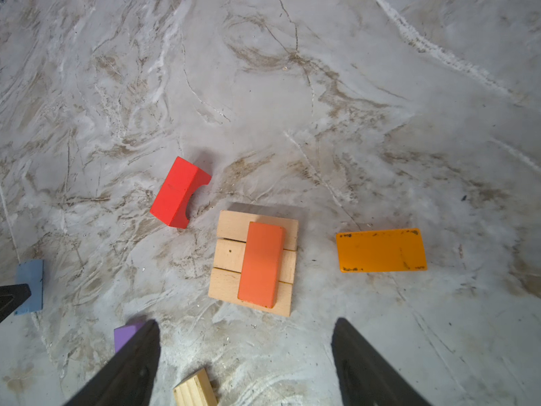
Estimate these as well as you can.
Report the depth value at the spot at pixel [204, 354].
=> Somewhere near 21.0 cm.
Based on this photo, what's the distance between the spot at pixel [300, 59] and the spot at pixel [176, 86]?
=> Best guess: 15.2 cm.
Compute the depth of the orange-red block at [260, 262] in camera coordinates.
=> About 18.5 cm from the camera.
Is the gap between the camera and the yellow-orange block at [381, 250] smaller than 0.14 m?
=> no
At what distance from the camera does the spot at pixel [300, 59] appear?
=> The depth is 24.1 cm.
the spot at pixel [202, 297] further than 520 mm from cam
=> no
